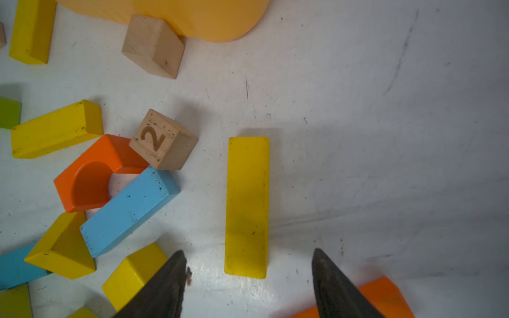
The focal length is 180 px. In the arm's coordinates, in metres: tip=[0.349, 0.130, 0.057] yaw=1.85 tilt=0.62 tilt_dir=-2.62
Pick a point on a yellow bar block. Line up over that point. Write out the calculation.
Yellow bar block: pixel (246, 241)
Going straight down, the gripper lands at: (255, 243)
Offset right in the picture ≈ -0.006 m
Offset up in the picture ≈ 0.001 m
Picture right, in the arm's axes = (cos(yaw), sin(yaw)) = (cos(1.85), sin(1.85)) = (-0.276, 0.961)
Picture up, in the arm's axes = (-sin(yaw), cos(yaw)) = (-0.961, -0.276)
Move = offset right × picture right + offset up × picture up = -0.006 × (-0.276, 0.961) + 0.001 × (-0.961, -0.276) = (0.001, -0.006) m
Target = tip + move = (0.349, 0.130) + (0.001, -0.006) = (0.350, 0.124) m
Length of the move = √(0.001² + (-0.006)²) = 0.006 m
Lined up to begin with (within 0.02 m)? 0.006 < 0.02, so yes
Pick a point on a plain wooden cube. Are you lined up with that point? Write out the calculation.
Plain wooden cube: pixel (163, 141)
Going straight down, the gripper lands at: (255, 243)
Offset right in the picture ≈ -0.062 m
Offset up in the picture ≈ 0.064 m
Picture right, in the arm's axes = (cos(yaw), sin(yaw)) = (cos(1.85), sin(1.85)) = (-0.276, 0.961)
Picture up, in the arm's axes = (-sin(yaw), cos(yaw)) = (-0.961, -0.276)
Move = offset right × picture right + offset up × picture up = -0.062 × (-0.276, 0.961) + 0.064 × (-0.961, -0.276) = (-0.044, -0.077) m
Target = tip + move = (0.349, 0.130) + (-0.044, -0.077) = (0.305, 0.053) m
Length of the move = √((-0.044)² + (-0.077)²) = 0.089 m
Lined up (within 0.02 m)? 0.089 ≥ 0.02, so no
